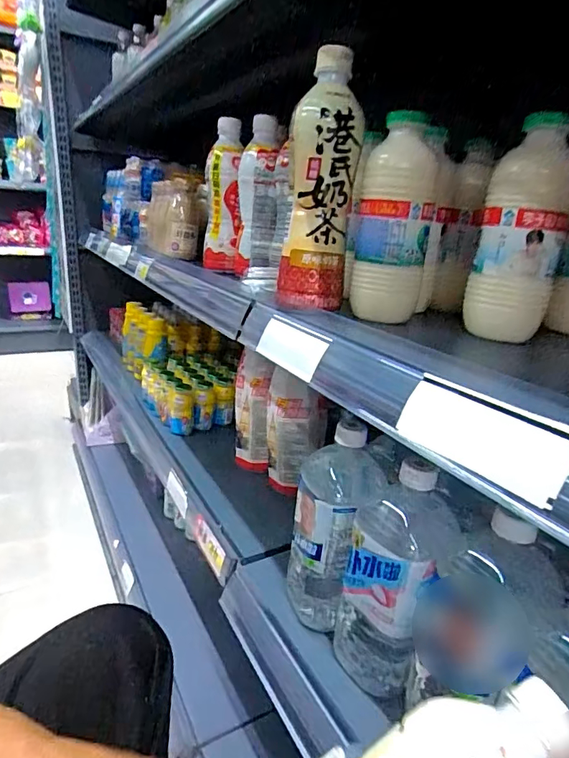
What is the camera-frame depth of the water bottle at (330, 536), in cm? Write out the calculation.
Edges: (363, 423), (294, 612)
Physical size across the line of sight ≈ 21.1 cm
Size in the image = √((363 − 294)² + (612 − 423)²) = 201 px
Focal length ≈ 470 px
Distance = focal length × physical size ÷ size in the image = 470 × 21.1 ÷ 201 = 49.3 cm
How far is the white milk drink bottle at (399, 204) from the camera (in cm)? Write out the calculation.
Edges: (410, 111), (379, 323)
Physical size across the line of sight ≈ 19.0 cm
Size in the image = √((410 − 379)² + (323 − 111)²) = 214 px
Distance = focal length × physical size ÷ size in the image = 470 × 19.0 ÷ 214 = 41.7 cm
